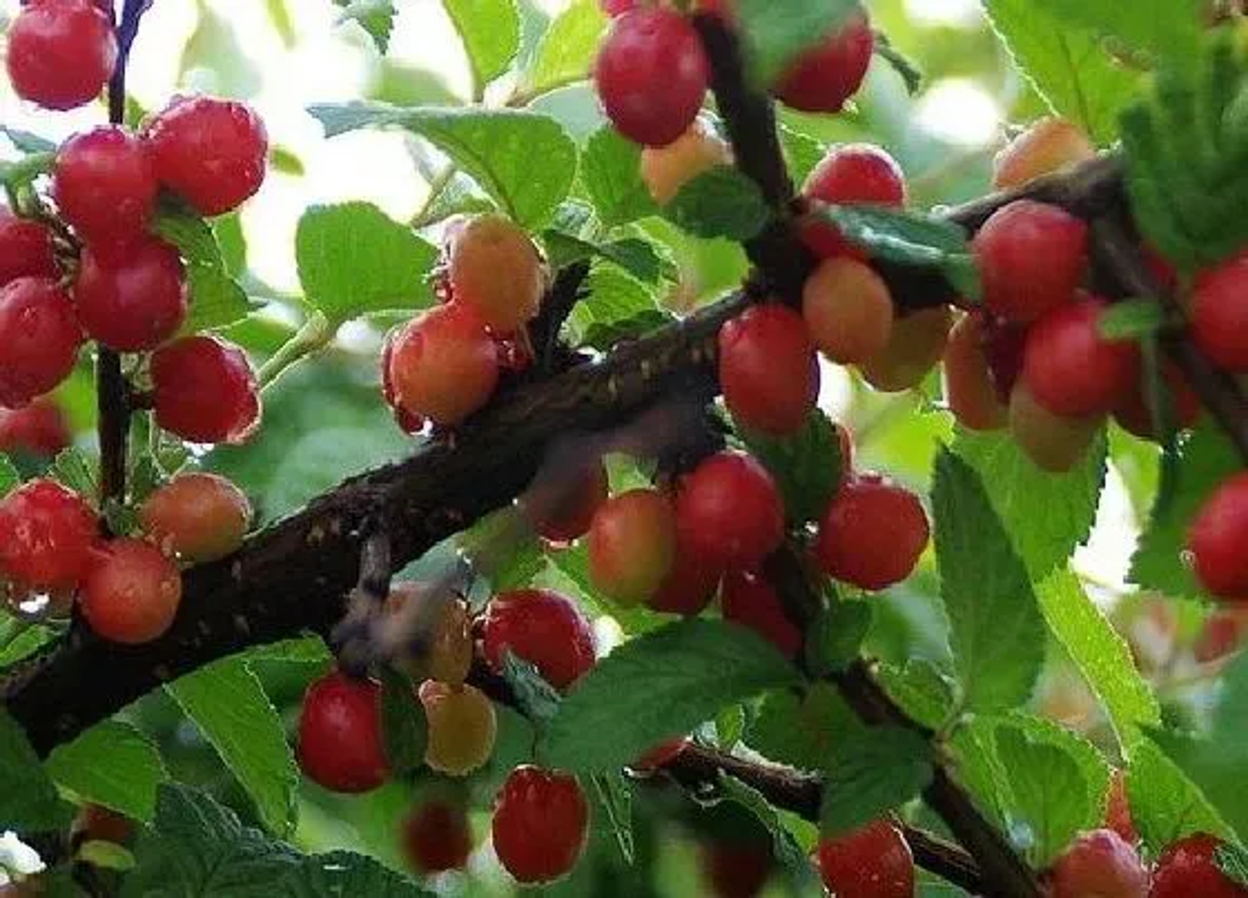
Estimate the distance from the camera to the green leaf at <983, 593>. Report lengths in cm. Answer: 37.8 cm
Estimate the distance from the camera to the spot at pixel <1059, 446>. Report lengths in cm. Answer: 35.9 cm
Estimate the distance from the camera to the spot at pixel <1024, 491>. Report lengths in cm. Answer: 41.3 cm
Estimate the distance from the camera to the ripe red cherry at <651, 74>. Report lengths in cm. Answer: 34.3 cm
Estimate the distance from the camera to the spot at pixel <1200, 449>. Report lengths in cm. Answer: 36.2 cm
